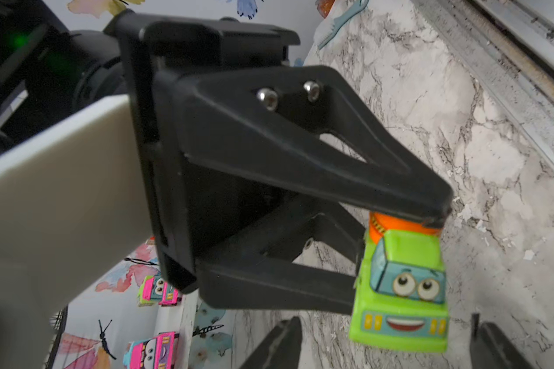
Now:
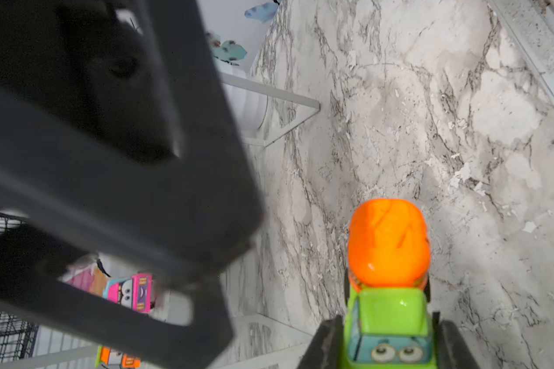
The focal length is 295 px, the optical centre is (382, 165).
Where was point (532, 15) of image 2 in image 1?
[507, 80]
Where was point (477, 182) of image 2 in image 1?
[478, 220]
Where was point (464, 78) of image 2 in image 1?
[457, 133]
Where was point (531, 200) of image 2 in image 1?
[526, 230]
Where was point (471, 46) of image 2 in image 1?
[460, 107]
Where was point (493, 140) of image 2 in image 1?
[488, 182]
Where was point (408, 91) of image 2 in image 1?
[410, 148]
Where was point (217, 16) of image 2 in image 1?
hidden
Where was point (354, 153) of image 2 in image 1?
hidden
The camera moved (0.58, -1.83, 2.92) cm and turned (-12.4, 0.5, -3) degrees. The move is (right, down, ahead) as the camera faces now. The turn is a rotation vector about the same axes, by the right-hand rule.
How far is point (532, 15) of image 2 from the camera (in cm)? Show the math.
Same point in image 1: (507, 80)
Lens distortion: small, but non-square pixels can throw off triangulation
Estimated depth ≈ 20.9 cm
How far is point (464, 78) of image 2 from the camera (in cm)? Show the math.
Same point in image 1: (457, 133)
Lens distortion: small, but non-square pixels can throw off triangulation
Estimated depth ≈ 23.8 cm
